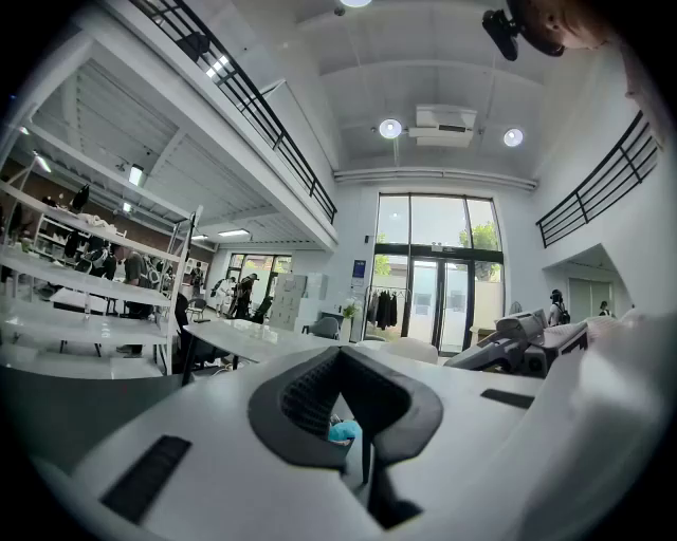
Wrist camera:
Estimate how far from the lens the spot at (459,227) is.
Close to 3.7 m.

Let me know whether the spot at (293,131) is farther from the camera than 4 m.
No.

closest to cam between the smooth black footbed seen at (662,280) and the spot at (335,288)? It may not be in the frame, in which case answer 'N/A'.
N/A

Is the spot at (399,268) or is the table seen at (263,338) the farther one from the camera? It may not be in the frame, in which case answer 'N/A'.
That's the spot at (399,268).

